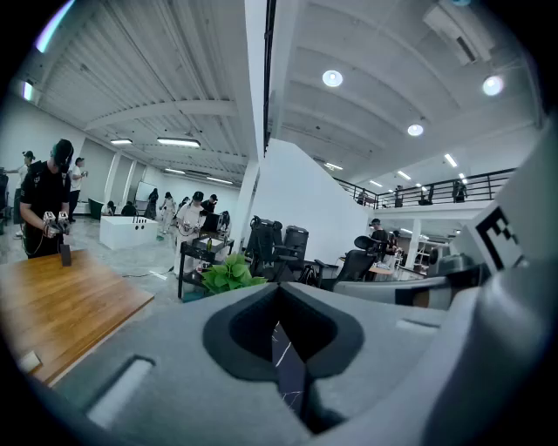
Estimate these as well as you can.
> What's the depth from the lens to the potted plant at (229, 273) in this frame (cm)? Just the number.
39.4
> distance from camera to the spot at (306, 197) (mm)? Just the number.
3966
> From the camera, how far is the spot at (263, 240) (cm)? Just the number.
304.5
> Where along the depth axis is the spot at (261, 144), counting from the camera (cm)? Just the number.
257.1
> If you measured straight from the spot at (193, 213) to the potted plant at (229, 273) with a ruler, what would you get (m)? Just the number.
2.038
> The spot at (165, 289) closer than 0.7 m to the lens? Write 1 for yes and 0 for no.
0
